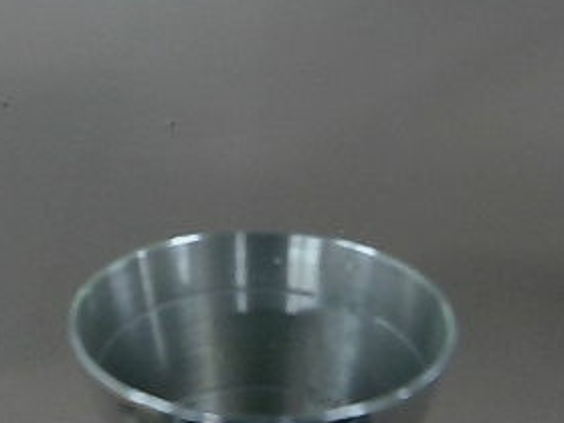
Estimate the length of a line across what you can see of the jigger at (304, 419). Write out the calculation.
True size ≈ 3.7 cm
Edges: (106, 419), (419, 419)
Size in the image = 419 − 106 = 313 px
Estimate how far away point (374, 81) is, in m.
0.506
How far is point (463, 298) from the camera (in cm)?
39.1
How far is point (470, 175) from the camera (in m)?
0.446
